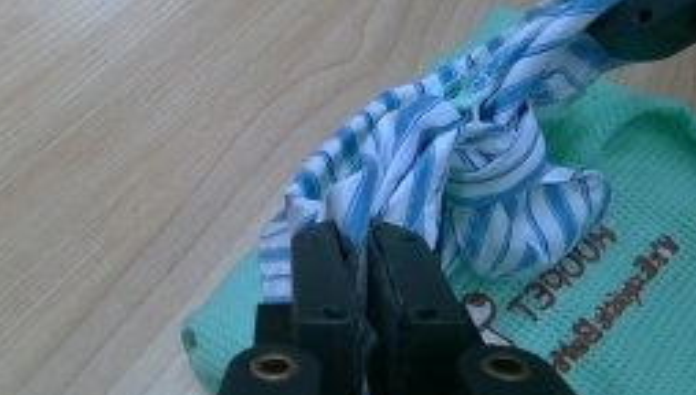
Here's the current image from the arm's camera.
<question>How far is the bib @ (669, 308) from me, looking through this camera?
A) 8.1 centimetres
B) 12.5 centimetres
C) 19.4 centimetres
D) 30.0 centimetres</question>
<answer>C</answer>
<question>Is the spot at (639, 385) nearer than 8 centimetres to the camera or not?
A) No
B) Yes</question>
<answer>A</answer>
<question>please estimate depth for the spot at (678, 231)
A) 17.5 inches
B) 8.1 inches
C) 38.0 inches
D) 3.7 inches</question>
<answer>B</answer>
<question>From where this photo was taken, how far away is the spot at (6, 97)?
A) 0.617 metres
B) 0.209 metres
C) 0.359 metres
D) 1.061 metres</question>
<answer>B</answer>
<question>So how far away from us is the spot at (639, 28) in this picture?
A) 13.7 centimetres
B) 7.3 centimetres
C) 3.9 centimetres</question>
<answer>A</answer>
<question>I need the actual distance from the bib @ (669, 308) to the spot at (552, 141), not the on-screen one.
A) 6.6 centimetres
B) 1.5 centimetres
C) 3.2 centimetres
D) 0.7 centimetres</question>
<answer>A</answer>
